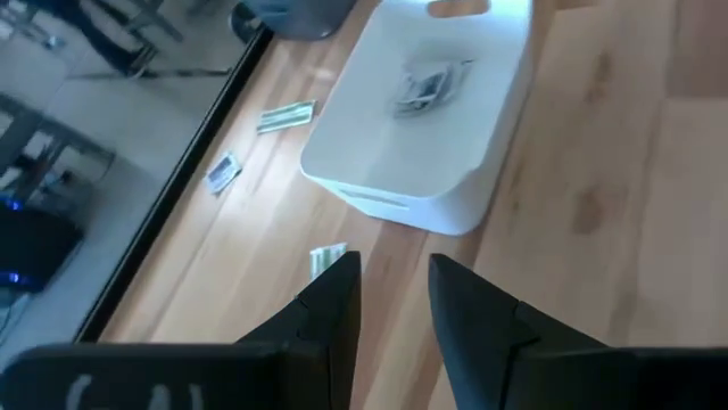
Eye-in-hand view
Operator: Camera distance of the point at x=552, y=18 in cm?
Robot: 34.6cm
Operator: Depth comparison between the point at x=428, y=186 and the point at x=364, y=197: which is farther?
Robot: the point at x=428, y=186
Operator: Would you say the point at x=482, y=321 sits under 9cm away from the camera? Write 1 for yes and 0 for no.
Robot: 1
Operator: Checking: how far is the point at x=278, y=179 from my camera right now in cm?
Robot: 42.2cm
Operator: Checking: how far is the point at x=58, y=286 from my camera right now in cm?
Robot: 231.2cm
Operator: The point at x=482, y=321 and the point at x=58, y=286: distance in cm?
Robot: 302.3cm
